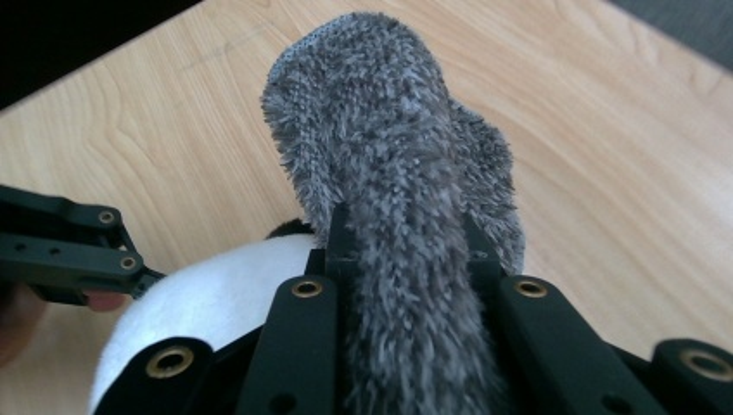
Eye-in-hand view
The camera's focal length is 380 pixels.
Input: I need to know which of the grey fuzzy sock at pixel <398, 182> and the spot at <638, 320> is farther from the camera.
Output: The spot at <638, 320>.
Input: Depth-wise, the spot at <120, 249> or the spot at <673, 251>: which comes first?
Output: the spot at <120, 249>
Input: Need to know how much deeper the spot at <114, 234> is than the spot at <407, 244>.
Output: That's about 7.1 cm.
